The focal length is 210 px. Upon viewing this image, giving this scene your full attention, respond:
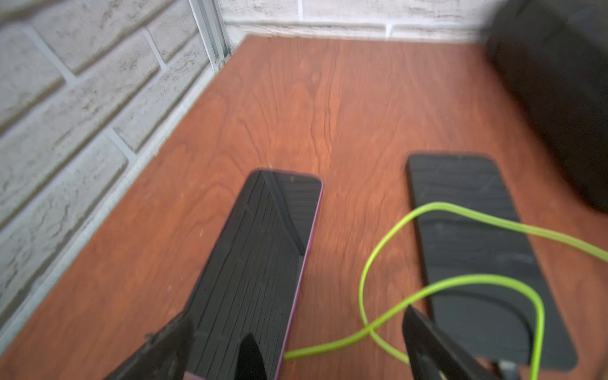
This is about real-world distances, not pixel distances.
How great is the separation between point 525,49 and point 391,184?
22.5 cm

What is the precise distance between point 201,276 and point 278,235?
0.063 metres

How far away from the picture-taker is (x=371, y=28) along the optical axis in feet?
1.204

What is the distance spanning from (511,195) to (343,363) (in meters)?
0.187

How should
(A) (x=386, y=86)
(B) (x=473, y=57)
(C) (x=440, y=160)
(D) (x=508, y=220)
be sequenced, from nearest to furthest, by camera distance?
1. (D) (x=508, y=220)
2. (C) (x=440, y=160)
3. (A) (x=386, y=86)
4. (B) (x=473, y=57)

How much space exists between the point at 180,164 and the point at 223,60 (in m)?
0.254

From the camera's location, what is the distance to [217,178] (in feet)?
0.729

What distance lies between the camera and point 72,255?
199mm

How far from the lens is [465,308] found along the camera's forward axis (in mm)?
130

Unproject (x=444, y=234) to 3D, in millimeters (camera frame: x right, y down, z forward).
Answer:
(107, 27, 157)

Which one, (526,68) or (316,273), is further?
(526,68)

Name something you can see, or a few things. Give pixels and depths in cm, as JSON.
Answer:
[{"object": "purple-edged black phone", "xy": [263, 263], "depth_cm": 15.9}, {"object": "thin yellow-green wired earphones", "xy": [477, 279], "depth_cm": 14.0}]

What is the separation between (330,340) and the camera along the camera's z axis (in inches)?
5.24

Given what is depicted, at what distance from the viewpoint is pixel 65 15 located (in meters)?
0.188

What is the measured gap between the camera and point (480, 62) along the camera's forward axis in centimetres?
30.1

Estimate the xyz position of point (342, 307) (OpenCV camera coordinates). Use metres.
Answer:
(0.029, 0.070, 0.143)

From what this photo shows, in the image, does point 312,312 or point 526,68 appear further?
point 526,68

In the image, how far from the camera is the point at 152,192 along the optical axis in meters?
0.224
